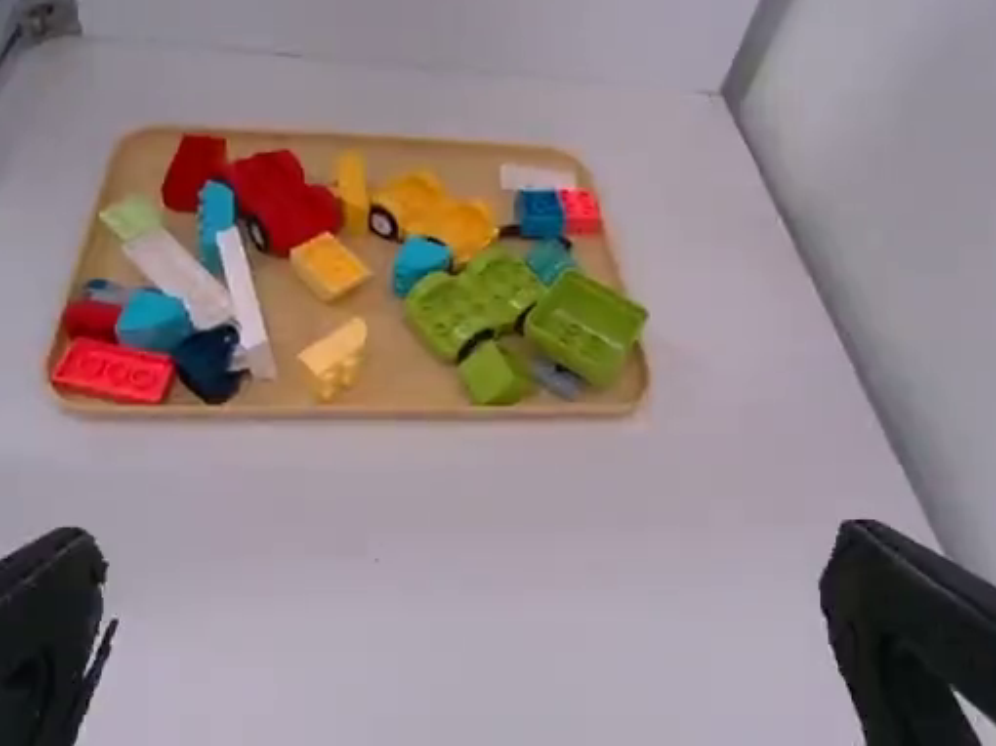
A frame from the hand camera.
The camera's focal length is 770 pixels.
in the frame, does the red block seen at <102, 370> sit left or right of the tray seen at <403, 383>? left
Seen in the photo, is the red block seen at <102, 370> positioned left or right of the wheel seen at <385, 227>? left
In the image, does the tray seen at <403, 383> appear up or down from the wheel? down
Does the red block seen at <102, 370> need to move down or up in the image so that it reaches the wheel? up
